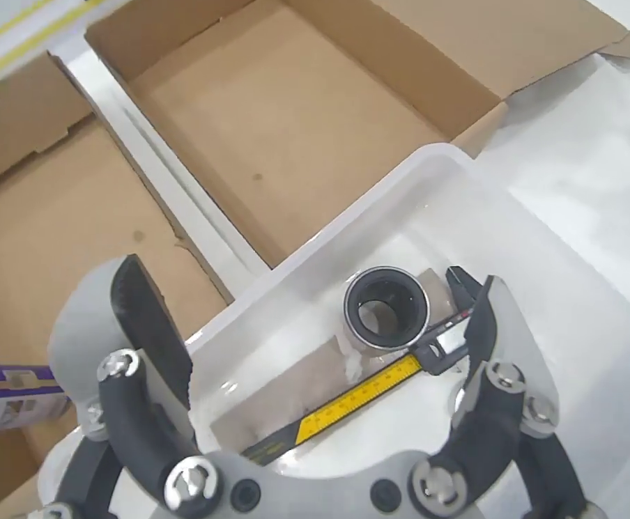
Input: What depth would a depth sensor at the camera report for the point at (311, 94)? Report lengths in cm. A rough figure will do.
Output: 34 centimetres.
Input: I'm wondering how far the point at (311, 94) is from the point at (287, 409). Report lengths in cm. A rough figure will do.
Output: 29 centimetres.
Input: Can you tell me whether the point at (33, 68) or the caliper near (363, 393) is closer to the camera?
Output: The caliper near (363, 393).
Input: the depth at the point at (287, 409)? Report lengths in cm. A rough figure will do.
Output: 25 centimetres.
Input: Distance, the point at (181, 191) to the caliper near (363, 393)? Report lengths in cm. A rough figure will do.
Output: 24 centimetres.
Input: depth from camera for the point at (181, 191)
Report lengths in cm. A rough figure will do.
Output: 31 centimetres.
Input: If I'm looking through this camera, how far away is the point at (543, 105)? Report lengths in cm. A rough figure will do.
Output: 32 centimetres.
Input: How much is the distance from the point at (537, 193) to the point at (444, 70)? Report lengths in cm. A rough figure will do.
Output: 13 centimetres.
